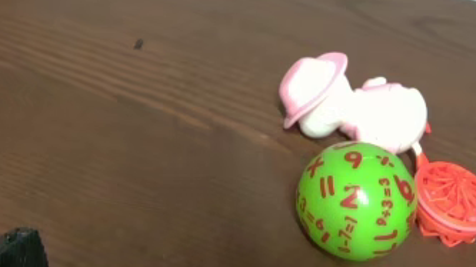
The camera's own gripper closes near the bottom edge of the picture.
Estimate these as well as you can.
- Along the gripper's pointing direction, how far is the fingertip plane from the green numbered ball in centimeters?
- around 11.9 centimetres
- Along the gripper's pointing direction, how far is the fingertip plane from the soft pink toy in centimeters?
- around 21.2 centimetres
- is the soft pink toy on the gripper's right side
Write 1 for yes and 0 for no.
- 1
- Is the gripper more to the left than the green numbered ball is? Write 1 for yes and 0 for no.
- 1
